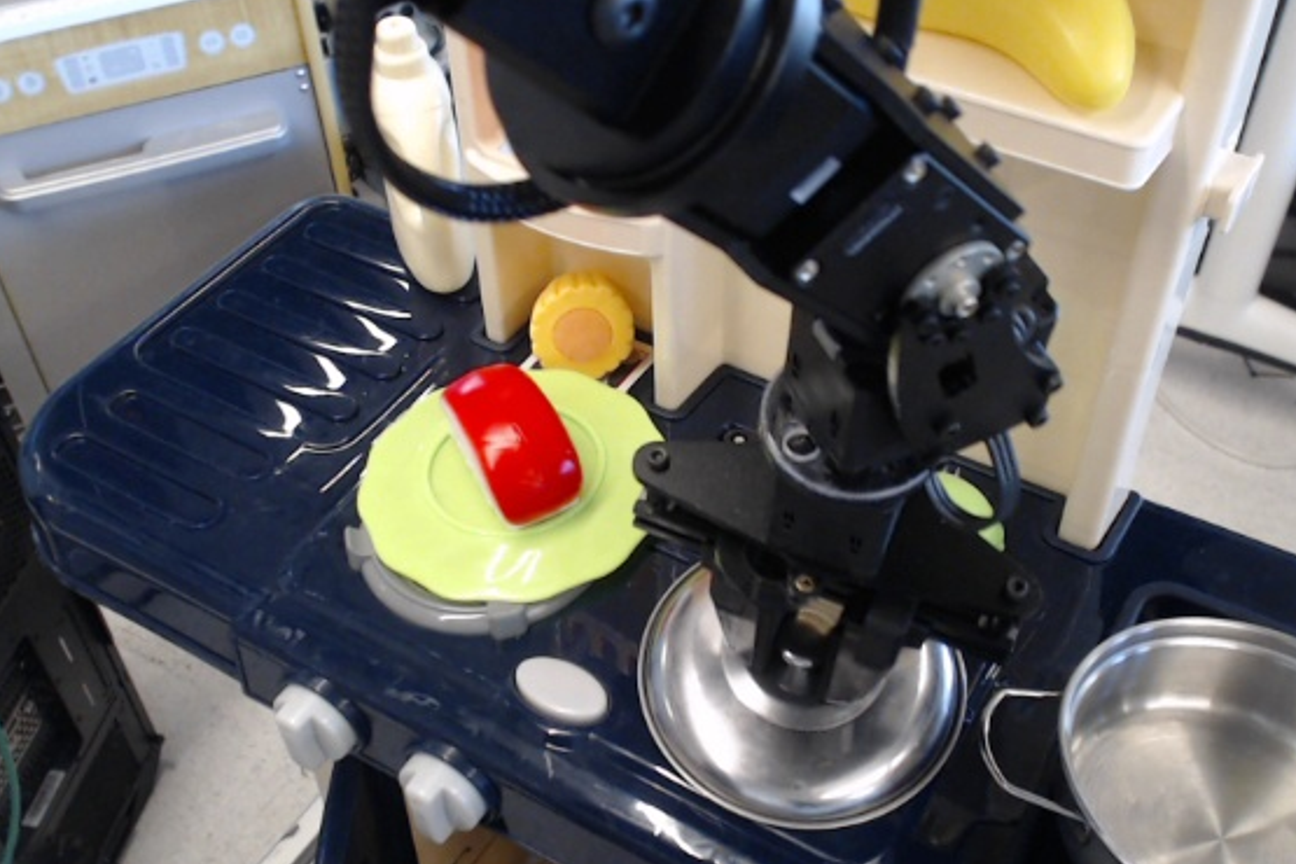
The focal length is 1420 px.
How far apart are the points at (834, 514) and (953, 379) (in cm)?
5.2
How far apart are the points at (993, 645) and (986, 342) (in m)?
0.114
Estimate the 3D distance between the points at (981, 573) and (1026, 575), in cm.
1.0
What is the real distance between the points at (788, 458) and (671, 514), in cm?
7.1
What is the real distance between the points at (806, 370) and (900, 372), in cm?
4.1
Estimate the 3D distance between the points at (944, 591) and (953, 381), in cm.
7.8
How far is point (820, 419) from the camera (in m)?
0.289
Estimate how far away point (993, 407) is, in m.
0.278
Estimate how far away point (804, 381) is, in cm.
29.0
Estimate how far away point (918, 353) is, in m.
0.245
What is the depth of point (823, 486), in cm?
29.1
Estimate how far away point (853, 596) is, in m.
0.353
